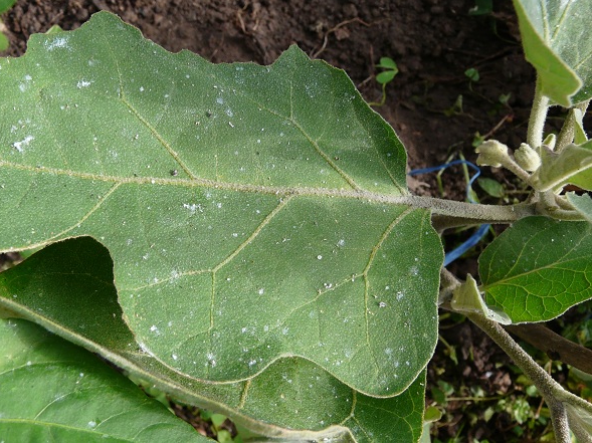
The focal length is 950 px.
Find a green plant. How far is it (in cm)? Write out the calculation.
Location: (385, 76)
Edges: (378, 104), (390, 57)
Span in the image = √((390 − 378)² + (104 − 57)²) = 49 px
Real span ≈ 2.5 cm
Distance from the camera = focal length × real span ÷ span in the image = 950 × 2.5 ÷ 49 = 48.5 cm
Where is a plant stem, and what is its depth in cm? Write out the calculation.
Location: (470, 212)
Edges: (409, 203), (537, 214)
Span in the image = √((537 − 409)² + (214 − 203)²) = 128 px
Real span ≈ 4.9 cm
Distance from the camera = focal length × real span ÷ span in the image = 950 × 4.9 ÷ 128 = 36.4 cm
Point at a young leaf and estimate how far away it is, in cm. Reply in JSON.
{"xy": [549, 267], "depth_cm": 35.0}
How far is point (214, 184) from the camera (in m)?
0.335
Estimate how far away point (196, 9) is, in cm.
50.2
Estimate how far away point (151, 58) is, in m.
0.337
